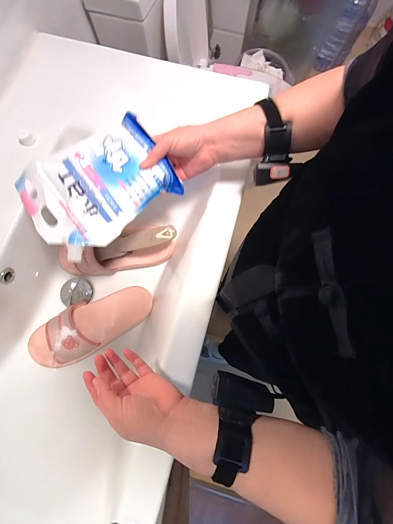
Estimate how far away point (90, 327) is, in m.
0.475
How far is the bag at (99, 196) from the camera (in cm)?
37.9
